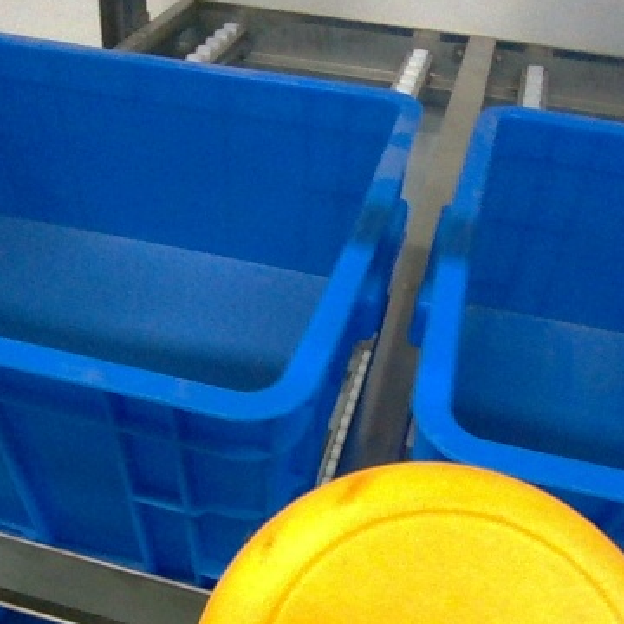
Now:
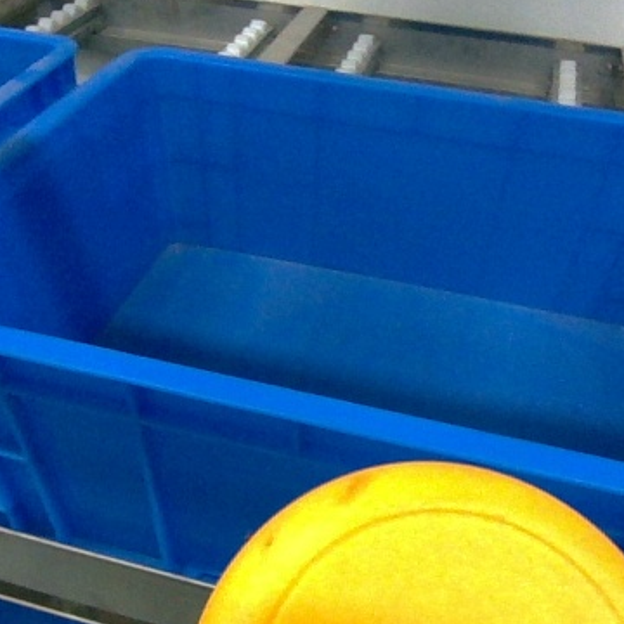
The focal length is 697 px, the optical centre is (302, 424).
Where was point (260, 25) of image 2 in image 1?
[423, 54]
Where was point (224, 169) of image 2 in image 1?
[551, 233]
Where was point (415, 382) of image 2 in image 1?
out of view
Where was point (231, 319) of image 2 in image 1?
[558, 394]
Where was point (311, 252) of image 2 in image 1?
[621, 318]
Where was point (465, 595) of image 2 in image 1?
moved
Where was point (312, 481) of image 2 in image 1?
out of view
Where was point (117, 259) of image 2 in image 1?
hidden
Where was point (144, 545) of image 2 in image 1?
out of view
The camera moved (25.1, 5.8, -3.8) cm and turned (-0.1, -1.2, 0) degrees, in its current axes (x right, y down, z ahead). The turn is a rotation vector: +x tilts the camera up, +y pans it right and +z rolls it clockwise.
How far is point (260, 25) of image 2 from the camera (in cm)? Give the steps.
Same point in image 1: (423, 54)
Lens distortion: small
With the camera's turn undone = (423, 54) rotated by (0.1, 1.2, 0) degrees = (438, 51)
Disparity in x = 438 − 260 = 178 px
Pixels from centre = 438 − 302 = 136 px
Depth = (focal length × move right − pixels from centre × move ahead) / disparity = (697 × 25.1 − 136 × (-3.8)) / 178 = (17494.7 − (-516.8)) / 178 = 18011.5 / 178 = 101.2 cm
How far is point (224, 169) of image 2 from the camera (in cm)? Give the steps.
Same point in image 1: (551, 233)
Lens distortion: small
With the camera's turn undone = (551, 233) rotated by (0.1, 1.2, 0) degrees = (568, 230)
Disparity in x = 568 − 224 = 344 px
Pixels from centre = 568 − 302 = 266 px
Depth = (focal length × move right − pixels from centre × move ahead) / disparity = (697 × 25.1 − 266 × (-3.8)) / 344 = (17494.7 − (-1010.8)) / 344 = 18505.5 / 344 = 53.8 cm
